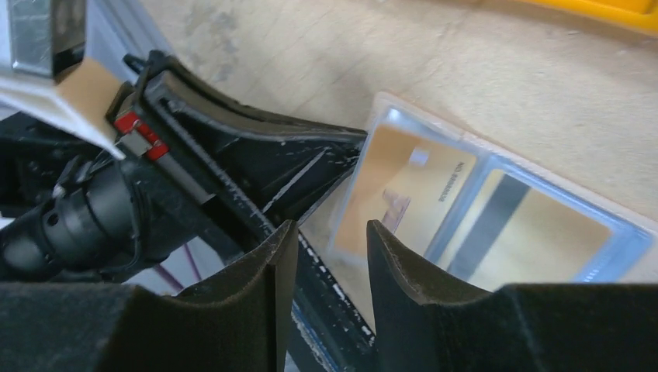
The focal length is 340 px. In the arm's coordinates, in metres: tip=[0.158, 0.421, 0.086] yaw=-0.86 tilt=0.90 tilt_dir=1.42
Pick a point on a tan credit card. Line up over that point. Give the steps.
Tan credit card: pixel (414, 170)
Spot straight below the gripper: (411, 191)
Offset right in the image ≈ 0.002 m
Offset up in the image ≈ 0.013 m
Image right, in the arm's axes = (cos(yaw), sin(yaw)) = (cos(-0.86), sin(-0.86)) = (0.652, -0.758)
Image up, in the arm's axes = (-sin(yaw), cos(yaw)) = (0.758, 0.652)
Move = offset right × image right + offset up × image up = 0.002 × (0.652, -0.758) + 0.013 × (0.758, 0.652) = (0.011, 0.007) m
Target = tip + move = (0.158, 0.421) + (0.011, 0.007) = (0.169, 0.428) m
Distance to move = √(0.011² + 0.007²) = 0.013 m
Lined up before moving (within 0.02 m)? 0.013 < 0.02, so yes
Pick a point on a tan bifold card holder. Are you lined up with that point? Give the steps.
Tan bifold card holder: pixel (501, 221)
Spot straight below the gripper: (411, 191)
Offset right in the image ≈ 0.053 m
Offset up in the image ≈ -0.007 m
Image right, in the arm's axes = (cos(yaw), sin(yaw)) = (cos(-0.86), sin(-0.86)) = (0.652, -0.758)
Image up, in the arm's axes = (-sin(yaw), cos(yaw)) = (0.758, 0.652)
Move = offset right × image right + offset up × image up = 0.053 × (0.652, -0.758) + (-0.007) × (0.758, 0.652) = (0.029, -0.045) m
Target = tip + move = (0.158, 0.421) + (0.029, -0.045) = (0.187, 0.376) m
Distance to move = √(0.029² + (-0.045)²) = 0.054 m
Lined up (within 0.02 m)? 0.054 ≥ 0.02, so no
